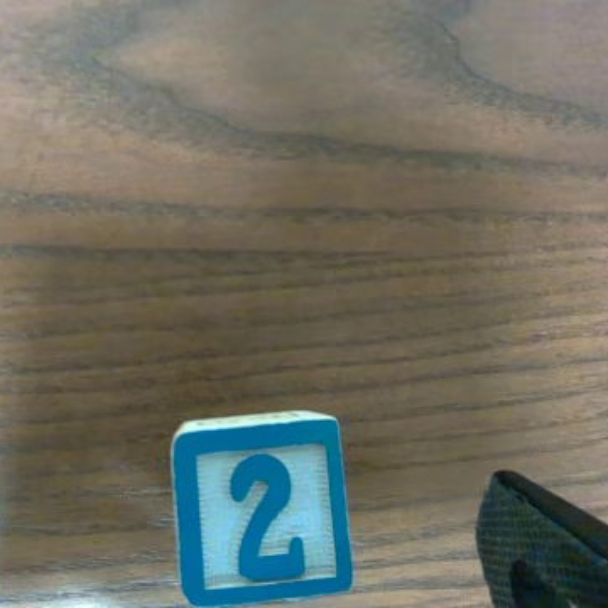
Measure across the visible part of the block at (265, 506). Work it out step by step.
Real size ~ 2.9 cm
Opposite edges: (176, 514), (346, 500)
Size in pixels = sqrt((346 - 176)**2 + (514 - 500)**2) = 171 px
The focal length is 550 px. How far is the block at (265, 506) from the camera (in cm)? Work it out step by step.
Depth = focal length * real size / size in pixels = 550 * 2.9 / 171 = 9.3 cm
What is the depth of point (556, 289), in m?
0.14
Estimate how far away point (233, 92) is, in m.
0.14
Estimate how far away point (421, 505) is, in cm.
12.5
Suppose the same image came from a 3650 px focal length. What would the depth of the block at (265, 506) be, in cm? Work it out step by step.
Depth = focal length * real size / size in pixels = 3650 * 2.9 / 171 = 61.9 cm
